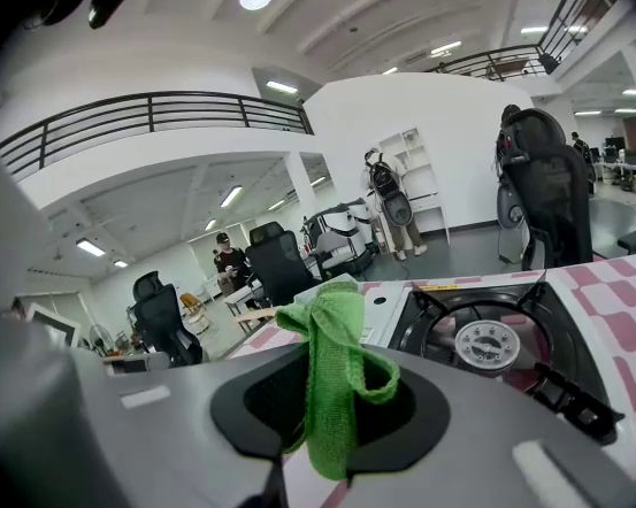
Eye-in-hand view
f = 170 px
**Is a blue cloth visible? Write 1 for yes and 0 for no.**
0

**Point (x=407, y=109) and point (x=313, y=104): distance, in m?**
Roughly 2.03 meters

